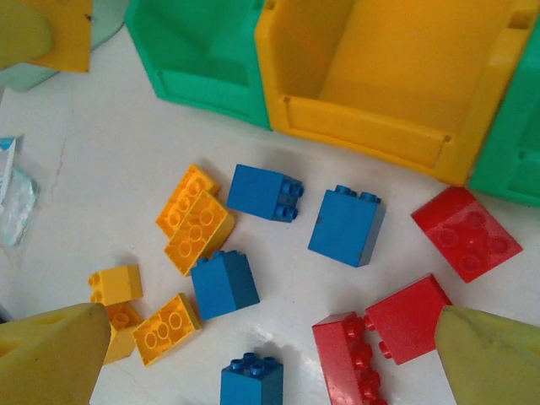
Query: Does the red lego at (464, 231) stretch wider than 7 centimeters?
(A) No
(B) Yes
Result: A
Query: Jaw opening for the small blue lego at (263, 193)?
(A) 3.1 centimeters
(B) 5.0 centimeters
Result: A
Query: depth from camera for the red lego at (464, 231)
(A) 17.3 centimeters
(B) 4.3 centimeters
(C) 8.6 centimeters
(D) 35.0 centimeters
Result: A
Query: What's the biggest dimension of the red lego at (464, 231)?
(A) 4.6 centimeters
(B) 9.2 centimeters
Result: A
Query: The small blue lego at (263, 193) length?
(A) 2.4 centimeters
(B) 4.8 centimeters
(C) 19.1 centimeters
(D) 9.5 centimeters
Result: B
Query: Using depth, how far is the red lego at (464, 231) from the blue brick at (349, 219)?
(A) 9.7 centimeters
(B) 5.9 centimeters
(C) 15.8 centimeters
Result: B
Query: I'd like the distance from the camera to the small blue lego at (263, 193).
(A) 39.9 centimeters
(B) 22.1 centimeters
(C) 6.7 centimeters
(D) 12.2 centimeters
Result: B
